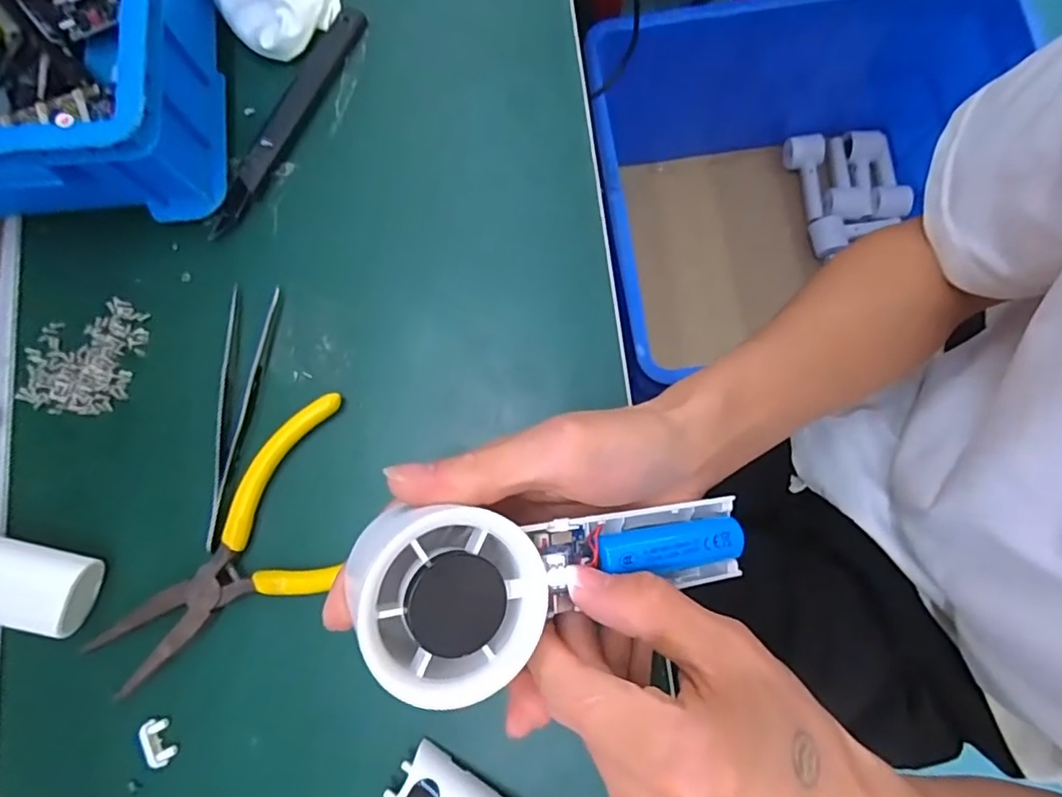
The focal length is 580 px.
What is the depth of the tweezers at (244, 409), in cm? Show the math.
Edge pixels: (277, 287), (207, 551)
True span across the line of sight ≈ 13.0 cm
Apparent span = sqrt((277 - 207)^2 + (551 - 287)^2) = 273 px
Depth = focal length * true span / apparent span = 580 * 13.0 / 273 = 27.6 cm
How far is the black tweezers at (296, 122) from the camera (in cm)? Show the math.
Edge pixels: (356, 9), (214, 236)
True span across the line of sight ≈ 14.1 cm
Apparent span = sqrt((356 - 214)^2 + (236 - 9)^2) = 268 px
Depth = focal length * true span / apparent span = 580 * 14.1 / 268 = 30.5 cm
